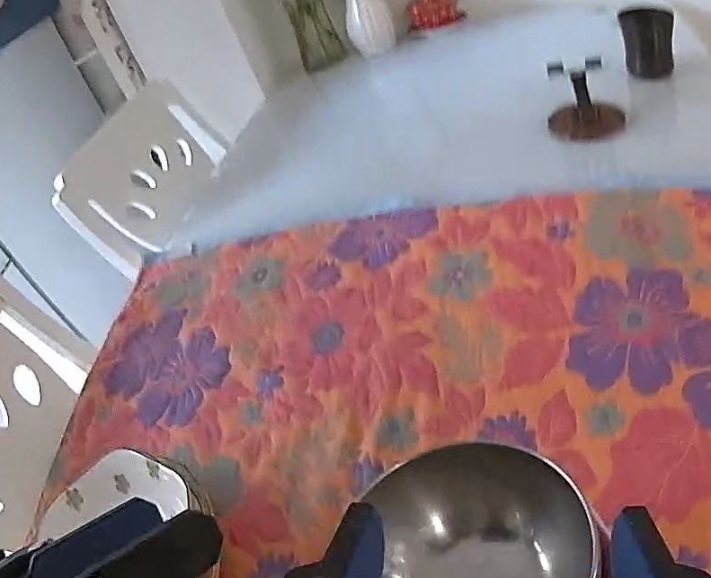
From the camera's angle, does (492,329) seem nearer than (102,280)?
Yes

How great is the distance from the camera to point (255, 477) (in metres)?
0.405

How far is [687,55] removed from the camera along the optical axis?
2.192 ft

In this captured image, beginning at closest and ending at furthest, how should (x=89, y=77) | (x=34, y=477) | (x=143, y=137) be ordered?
(x=34, y=477)
(x=143, y=137)
(x=89, y=77)

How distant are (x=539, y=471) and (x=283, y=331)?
328 mm

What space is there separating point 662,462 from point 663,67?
57.0 cm

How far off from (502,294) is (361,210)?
0.228 metres

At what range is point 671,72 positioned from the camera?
0.626 m

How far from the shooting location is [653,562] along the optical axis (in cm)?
8.0

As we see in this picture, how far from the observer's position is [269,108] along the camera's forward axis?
3.349 feet

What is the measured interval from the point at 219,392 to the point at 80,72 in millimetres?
1200

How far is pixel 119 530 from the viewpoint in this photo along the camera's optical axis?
168 mm

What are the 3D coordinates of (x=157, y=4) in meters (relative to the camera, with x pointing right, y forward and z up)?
(-0.418, 0.947, 0.565)

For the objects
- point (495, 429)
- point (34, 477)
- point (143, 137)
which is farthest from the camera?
point (143, 137)

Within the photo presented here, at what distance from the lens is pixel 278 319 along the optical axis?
52.7 cm

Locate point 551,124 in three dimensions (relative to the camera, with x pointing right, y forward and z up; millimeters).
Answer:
(225, 619, 205)

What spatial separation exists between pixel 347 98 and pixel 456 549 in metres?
0.803

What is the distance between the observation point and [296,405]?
43.9 cm

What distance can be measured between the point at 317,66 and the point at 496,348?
0.881 meters

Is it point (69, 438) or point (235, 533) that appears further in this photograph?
point (69, 438)

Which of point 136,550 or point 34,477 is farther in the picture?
point 34,477

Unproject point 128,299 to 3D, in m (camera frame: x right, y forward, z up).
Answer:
(-0.300, 0.687, -0.004)

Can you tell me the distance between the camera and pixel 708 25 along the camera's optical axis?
886 mm
